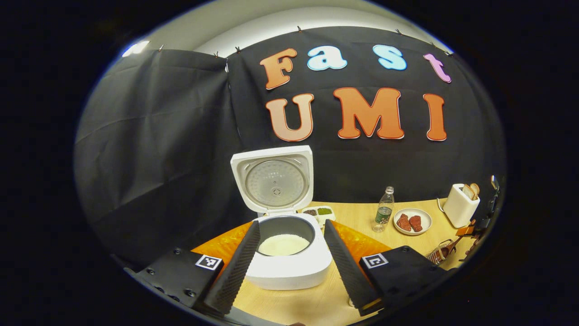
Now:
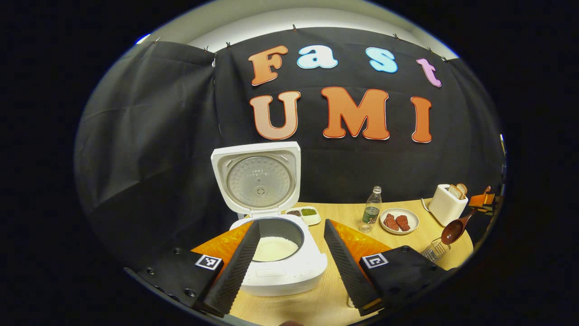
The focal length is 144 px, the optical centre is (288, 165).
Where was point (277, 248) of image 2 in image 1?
[289, 244]
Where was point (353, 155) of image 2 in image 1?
[368, 155]
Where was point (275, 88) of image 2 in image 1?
[288, 91]
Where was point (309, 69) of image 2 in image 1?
[319, 70]
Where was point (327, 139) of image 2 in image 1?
[342, 140]
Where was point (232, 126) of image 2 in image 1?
[250, 129]
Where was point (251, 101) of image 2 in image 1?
[267, 105]
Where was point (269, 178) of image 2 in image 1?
[284, 180]
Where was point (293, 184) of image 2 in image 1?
[307, 185]
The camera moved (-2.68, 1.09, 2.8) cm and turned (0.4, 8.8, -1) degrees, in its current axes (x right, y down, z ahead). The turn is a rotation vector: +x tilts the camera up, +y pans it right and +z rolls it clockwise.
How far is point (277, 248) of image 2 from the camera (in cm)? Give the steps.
Same point in image 1: (289, 244)
Lens distortion: too large to triangulate
Depth ≈ 40.4 cm
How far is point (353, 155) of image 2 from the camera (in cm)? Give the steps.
Same point in image 1: (368, 155)
Lens distortion: too large to triangulate
Depth ≈ 67.4 cm
